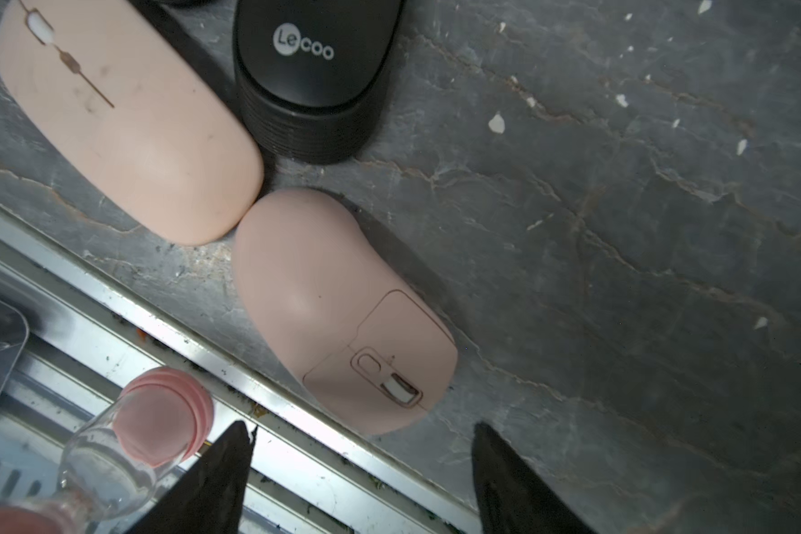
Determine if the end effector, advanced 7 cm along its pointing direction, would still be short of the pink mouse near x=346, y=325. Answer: No.
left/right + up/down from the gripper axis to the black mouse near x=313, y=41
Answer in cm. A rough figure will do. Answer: Left 2 cm, up 10 cm.
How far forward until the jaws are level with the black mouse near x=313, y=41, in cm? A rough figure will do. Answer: 6 cm.
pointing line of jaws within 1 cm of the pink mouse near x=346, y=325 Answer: No.
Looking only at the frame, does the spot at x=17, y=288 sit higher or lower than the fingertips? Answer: Higher.
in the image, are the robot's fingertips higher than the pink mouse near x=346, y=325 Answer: No.
